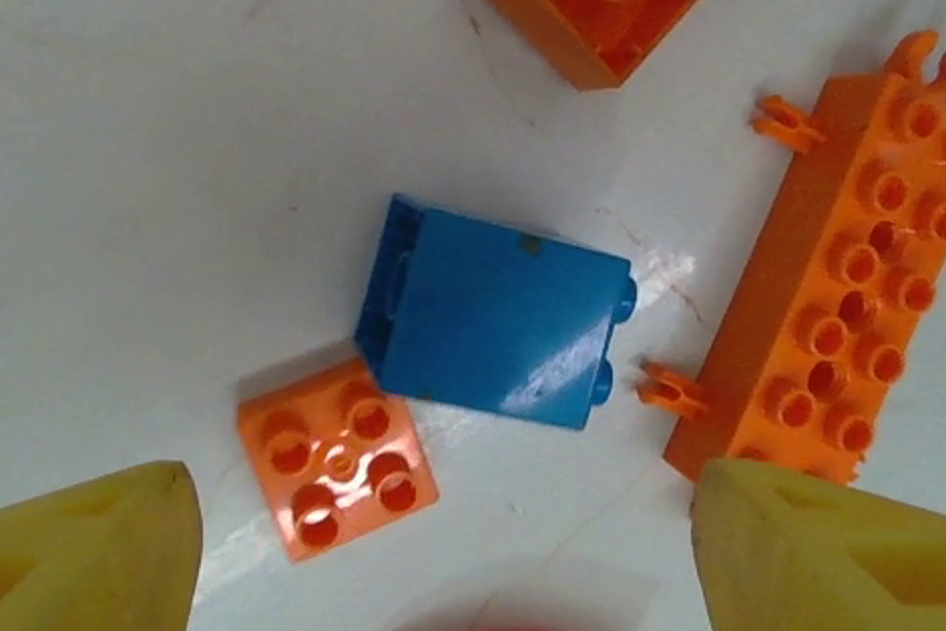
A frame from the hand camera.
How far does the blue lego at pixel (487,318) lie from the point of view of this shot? 132mm
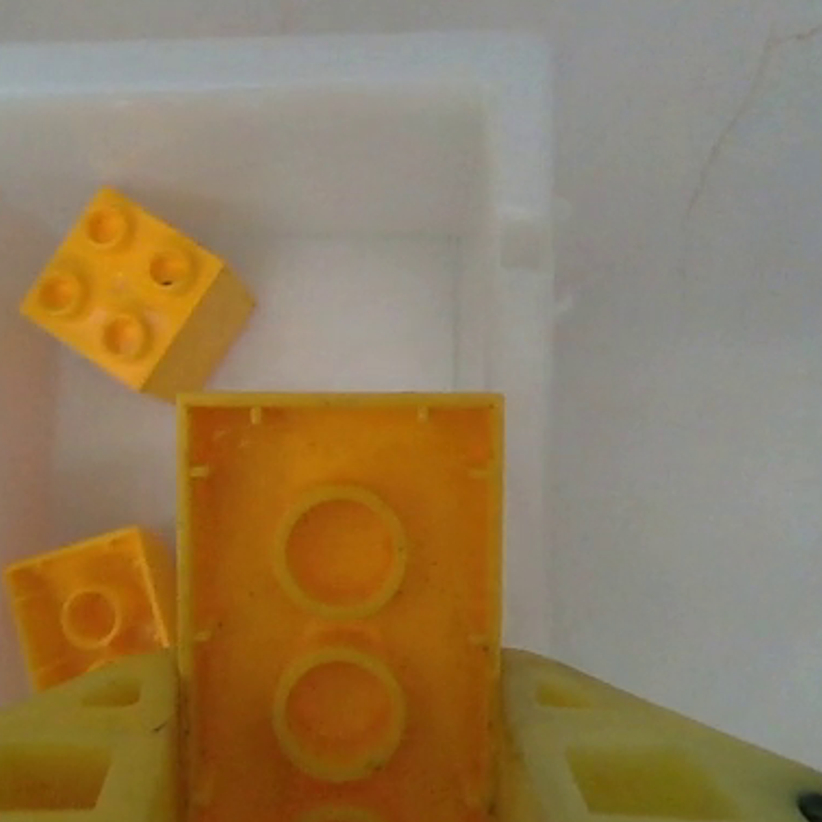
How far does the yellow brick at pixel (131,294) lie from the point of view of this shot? 172mm
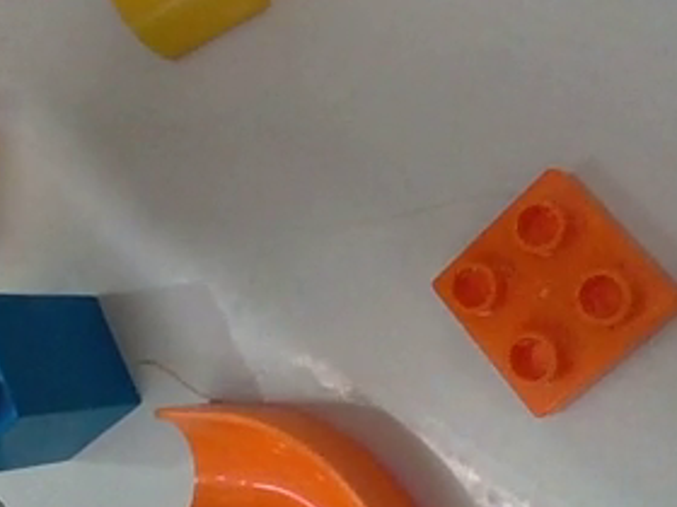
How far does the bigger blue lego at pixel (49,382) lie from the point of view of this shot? 214mm
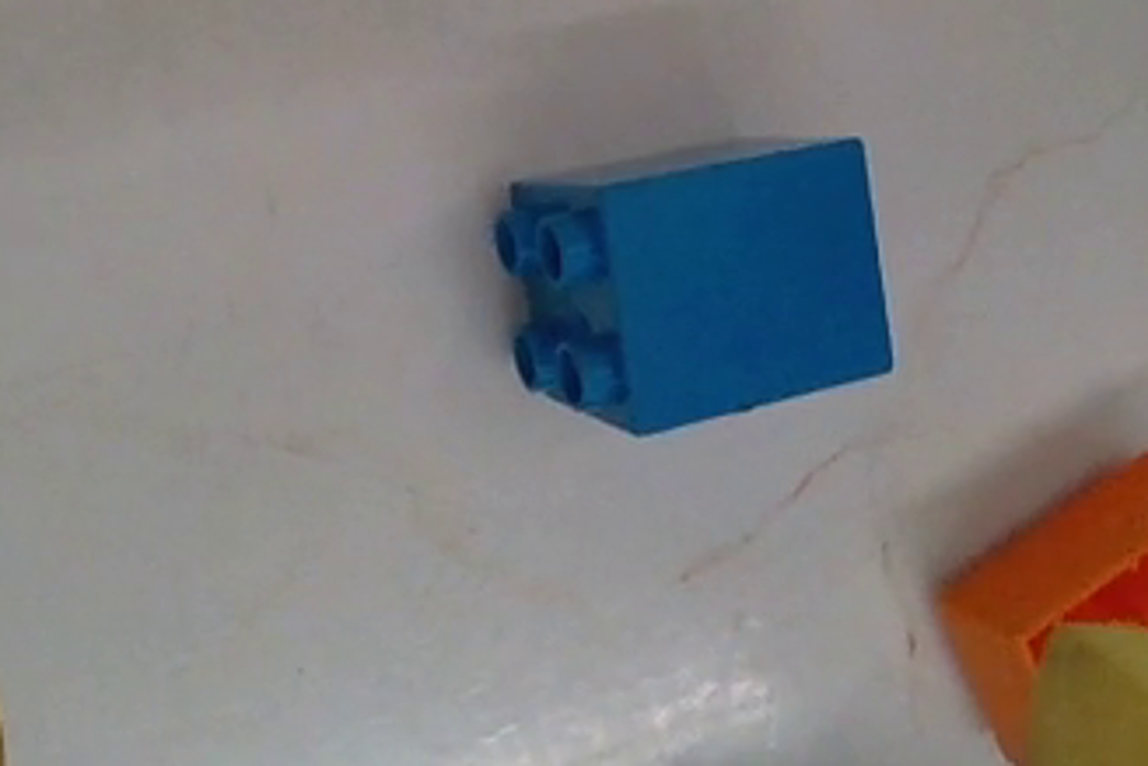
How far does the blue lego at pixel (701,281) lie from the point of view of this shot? 172mm
